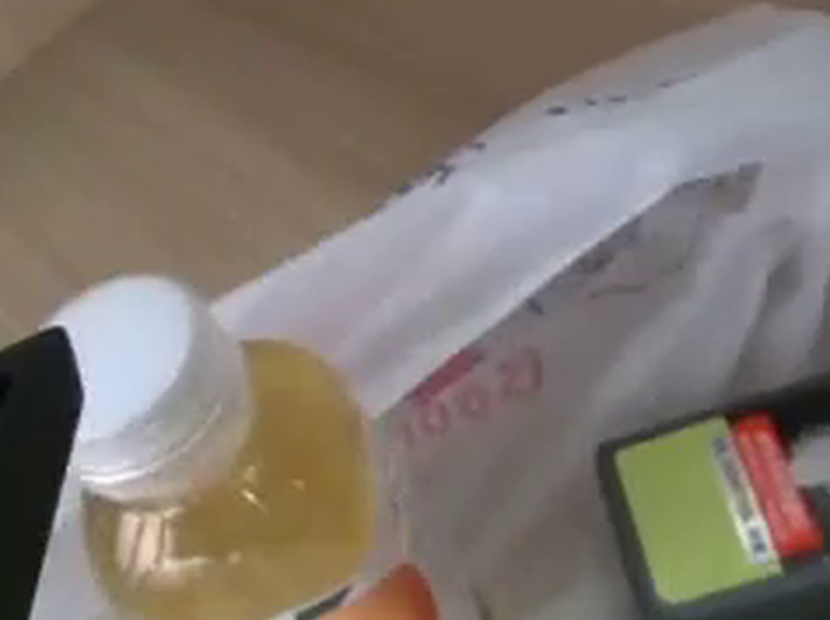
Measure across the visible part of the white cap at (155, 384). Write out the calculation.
Real size ≈ 4.4 cm
Edge pixels: (140, 279), (171, 494)
Apparent size = √((171 - 140)² + (494 - 279)²) = 217 px
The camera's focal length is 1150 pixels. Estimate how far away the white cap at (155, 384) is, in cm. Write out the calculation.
Distance = focal length · real size / apparent size = 1150 · 4.4 / 217 = 23.3 cm
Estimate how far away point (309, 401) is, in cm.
24.2
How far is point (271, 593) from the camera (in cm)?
23.9
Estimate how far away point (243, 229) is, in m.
0.467
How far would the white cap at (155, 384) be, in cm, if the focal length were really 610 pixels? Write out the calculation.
Distance = focal length · real size / apparent size = 610 · 4.4 / 217 = 12.4 cm
